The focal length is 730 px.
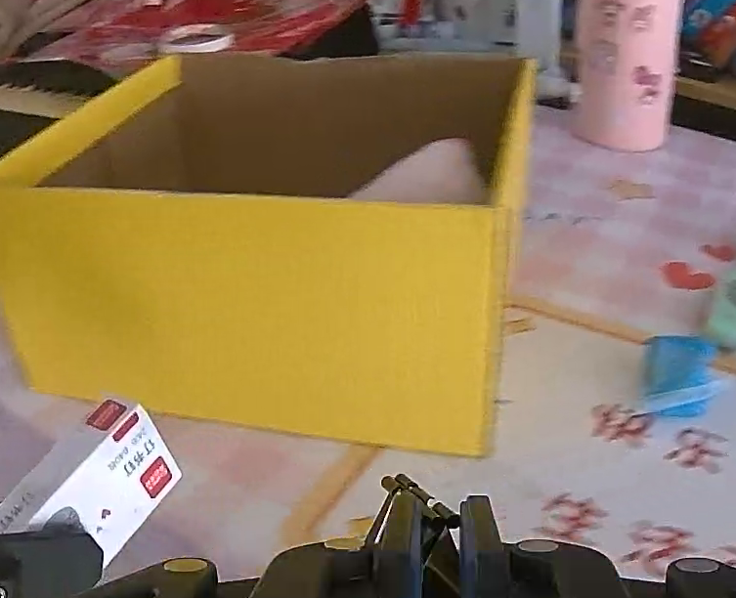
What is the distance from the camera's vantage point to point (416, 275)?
0.871 feet

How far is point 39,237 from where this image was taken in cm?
30.0

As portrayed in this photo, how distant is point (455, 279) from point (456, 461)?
92 millimetres

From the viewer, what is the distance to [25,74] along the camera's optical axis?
2.898 ft

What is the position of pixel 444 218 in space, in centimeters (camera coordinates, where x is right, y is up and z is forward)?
(2.6, 2.8, 25.0)

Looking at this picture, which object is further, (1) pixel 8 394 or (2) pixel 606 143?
(2) pixel 606 143

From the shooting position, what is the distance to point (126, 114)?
16.71 inches

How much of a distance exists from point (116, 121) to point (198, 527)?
9.86 inches

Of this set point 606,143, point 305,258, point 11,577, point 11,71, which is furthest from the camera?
point 11,71

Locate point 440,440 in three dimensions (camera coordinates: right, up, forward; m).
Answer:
(0.031, -0.061, 0.310)

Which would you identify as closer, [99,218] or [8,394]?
[99,218]

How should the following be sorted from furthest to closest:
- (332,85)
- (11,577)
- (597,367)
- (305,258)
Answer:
(332,85), (597,367), (305,258), (11,577)

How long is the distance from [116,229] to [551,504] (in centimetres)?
21.1

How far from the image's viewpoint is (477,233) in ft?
0.822

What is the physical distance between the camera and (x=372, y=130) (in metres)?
0.460

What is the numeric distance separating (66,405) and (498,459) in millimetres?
217

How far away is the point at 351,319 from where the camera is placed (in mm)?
283

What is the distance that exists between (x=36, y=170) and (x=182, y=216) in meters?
0.127

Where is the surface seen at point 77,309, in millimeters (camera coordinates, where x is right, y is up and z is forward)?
(-134, -3, 318)

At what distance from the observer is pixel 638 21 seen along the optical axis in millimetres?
540

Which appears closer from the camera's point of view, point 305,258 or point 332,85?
point 305,258

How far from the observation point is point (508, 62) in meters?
0.417

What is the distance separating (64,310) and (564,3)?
1.985 feet
